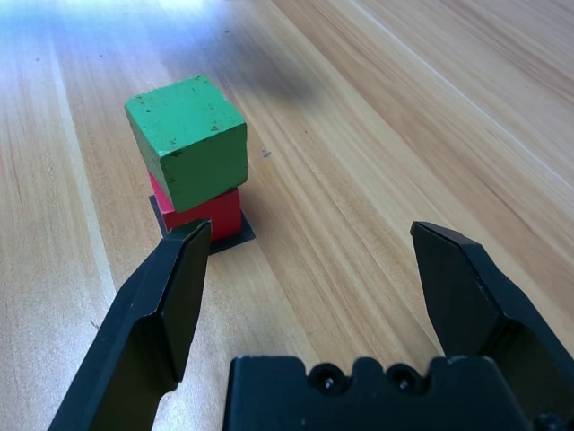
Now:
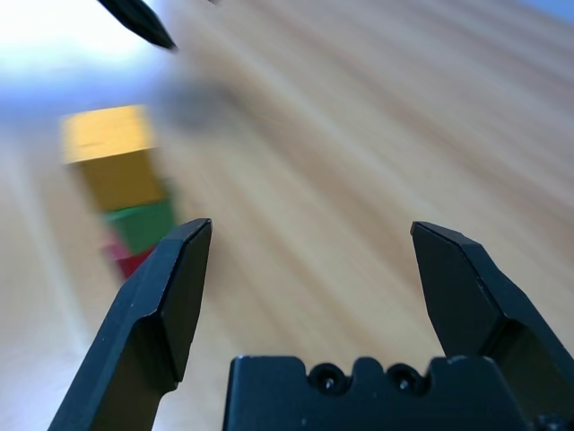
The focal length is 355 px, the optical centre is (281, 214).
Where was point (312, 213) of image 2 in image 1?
[400, 174]
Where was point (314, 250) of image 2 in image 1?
[402, 223]
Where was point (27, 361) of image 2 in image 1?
[42, 326]
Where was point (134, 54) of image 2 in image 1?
out of view
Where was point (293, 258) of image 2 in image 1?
[375, 230]
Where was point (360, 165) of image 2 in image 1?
[464, 119]
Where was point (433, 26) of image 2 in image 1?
out of view
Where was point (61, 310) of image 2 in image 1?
[86, 267]
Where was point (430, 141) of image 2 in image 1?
[558, 95]
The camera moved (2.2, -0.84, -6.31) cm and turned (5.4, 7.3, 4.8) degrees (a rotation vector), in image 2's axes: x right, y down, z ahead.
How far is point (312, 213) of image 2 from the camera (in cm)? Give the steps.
In image 1: (400, 174)
Lens distortion: small
Corrected for the turn = (400, 174) rotated by (-5.4, -7.3, -4.8) degrees = (349, 201)
Shift in x = 349 - 312 = 37 px
Pixels from centre = 349 - 281 = 68 px
Depth = (focal length * move right - pixels from centre * move ahead) / shift = (355 * 2.2 - 68 * (-6.31)) / 37 = (781 - (-429.08)) / 37 = 1210.08 / 37 = 32.7 cm
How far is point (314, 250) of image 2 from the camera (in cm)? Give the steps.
In image 1: (402, 223)
Lens distortion: small
Corrected for the turn = (402, 223) rotated by (-5.4, -7.3, -4.8) degrees = (356, 248)
Shift in x = 356 - 314 = 42 px
Pixels from centre = 356 - 281 = 75 px
Depth = (focal length * move right - pixels from centre * move ahead) / shift = (355 * 2.2 - 75 * (-6.31)) / 42 = (781 - (-473.25)) / 42 = 1254.25 / 42 = 29.9 cm
